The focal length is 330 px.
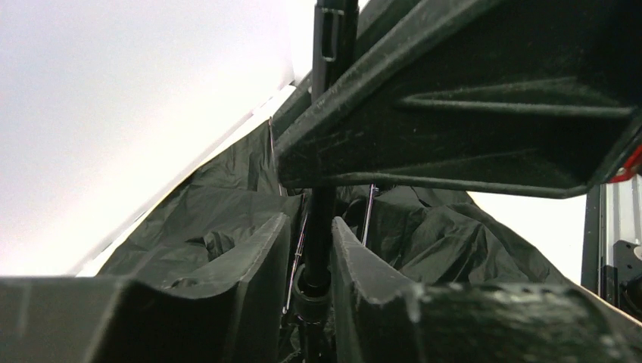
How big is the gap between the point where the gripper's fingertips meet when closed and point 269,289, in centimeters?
4.8

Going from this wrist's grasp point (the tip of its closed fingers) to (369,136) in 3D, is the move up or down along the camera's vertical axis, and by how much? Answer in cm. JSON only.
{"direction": "up", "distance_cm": 2.8}

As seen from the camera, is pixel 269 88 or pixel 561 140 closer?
pixel 561 140

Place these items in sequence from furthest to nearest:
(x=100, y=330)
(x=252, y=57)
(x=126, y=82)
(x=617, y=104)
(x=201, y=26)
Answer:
1. (x=252, y=57)
2. (x=201, y=26)
3. (x=126, y=82)
4. (x=617, y=104)
5. (x=100, y=330)

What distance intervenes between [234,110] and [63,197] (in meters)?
0.37

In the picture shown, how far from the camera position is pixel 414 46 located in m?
0.06

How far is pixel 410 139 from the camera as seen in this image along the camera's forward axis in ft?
0.26

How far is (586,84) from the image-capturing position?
6.9 cm

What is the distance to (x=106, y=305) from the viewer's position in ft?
0.11

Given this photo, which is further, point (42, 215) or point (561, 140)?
point (42, 215)

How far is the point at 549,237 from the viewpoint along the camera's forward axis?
21.29 inches

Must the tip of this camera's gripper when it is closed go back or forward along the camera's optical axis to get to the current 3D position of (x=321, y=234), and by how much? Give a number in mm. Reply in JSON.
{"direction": "back", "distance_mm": 35}

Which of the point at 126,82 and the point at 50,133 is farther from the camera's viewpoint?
the point at 126,82

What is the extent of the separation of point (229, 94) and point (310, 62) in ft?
0.84

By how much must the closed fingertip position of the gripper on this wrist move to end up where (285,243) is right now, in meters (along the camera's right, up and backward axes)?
(-0.009, -0.007, 0.013)

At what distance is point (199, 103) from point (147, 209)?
0.23 metres

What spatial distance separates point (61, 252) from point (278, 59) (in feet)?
1.99

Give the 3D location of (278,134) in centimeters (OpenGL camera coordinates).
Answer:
(-1.2, 1.5, -9.5)

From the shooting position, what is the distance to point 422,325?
31 millimetres

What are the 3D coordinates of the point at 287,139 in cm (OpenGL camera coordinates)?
(-0.8, 1.2, -8.2)

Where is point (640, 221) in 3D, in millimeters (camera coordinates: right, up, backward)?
(546, -62, -551)

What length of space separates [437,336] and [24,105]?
21.04 inches

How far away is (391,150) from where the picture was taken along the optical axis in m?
0.08

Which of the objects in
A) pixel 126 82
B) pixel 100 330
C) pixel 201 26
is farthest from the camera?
pixel 201 26

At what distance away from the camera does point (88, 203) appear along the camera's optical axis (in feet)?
1.69

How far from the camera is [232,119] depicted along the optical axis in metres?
0.75

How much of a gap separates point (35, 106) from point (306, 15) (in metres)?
0.57
